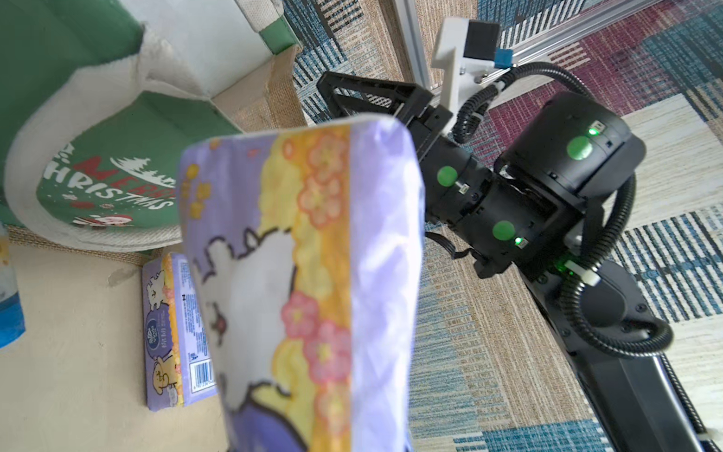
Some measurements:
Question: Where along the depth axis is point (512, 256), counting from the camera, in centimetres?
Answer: ~26 centimetres.

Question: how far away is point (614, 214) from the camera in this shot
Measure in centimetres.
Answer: ~25 centimetres.

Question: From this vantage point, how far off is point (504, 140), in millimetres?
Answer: ~753 millimetres.

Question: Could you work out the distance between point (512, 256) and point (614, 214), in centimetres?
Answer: ~7 centimetres.

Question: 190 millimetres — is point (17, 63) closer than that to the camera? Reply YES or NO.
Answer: YES.

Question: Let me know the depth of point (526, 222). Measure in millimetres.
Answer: ~255 millimetres.

